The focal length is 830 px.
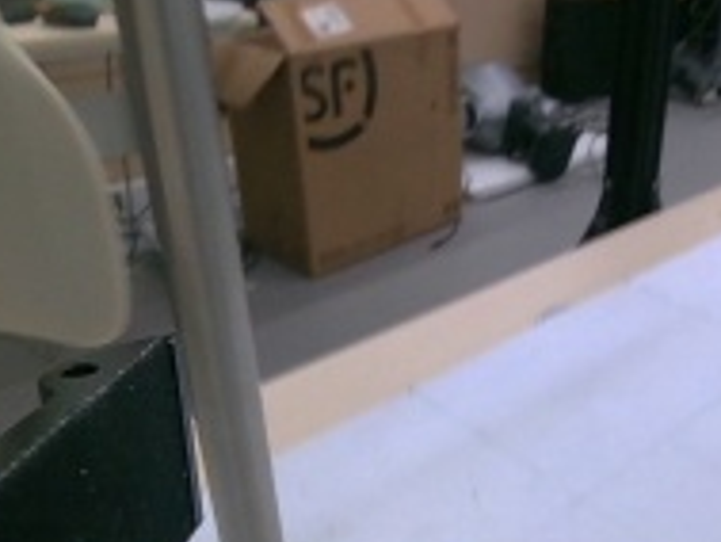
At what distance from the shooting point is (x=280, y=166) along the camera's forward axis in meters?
1.992

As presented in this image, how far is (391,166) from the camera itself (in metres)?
2.105

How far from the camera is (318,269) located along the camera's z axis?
6.751ft

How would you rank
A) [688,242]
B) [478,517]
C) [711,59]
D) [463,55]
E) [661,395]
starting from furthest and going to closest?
[711,59], [463,55], [688,242], [661,395], [478,517]

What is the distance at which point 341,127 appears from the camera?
197.0cm

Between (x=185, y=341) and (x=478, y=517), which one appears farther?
(x=478, y=517)

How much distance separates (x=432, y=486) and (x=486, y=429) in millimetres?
55

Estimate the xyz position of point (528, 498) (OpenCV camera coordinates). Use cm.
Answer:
(8.2, 11.1, 39.3)

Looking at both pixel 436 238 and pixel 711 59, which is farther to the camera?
pixel 711 59

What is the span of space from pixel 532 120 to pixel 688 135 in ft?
2.623

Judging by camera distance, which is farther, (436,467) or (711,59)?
(711,59)

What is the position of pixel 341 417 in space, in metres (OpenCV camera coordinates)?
(-0.010, 0.085, 0.484)

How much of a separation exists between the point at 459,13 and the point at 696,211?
266.8 centimetres

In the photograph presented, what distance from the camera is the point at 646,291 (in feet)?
1.880

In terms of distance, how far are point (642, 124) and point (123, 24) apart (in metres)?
1.419

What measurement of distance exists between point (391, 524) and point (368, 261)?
1.747m

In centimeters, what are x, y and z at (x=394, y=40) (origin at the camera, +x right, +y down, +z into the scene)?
(8.7, -53.6, 198.4)

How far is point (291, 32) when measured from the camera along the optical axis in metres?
1.854

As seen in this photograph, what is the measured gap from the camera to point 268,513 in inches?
9.60

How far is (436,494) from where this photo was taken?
0.401 m

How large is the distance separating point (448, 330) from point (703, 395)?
0.611ft

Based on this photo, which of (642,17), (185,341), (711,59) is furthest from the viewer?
(711,59)

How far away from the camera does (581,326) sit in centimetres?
53.6
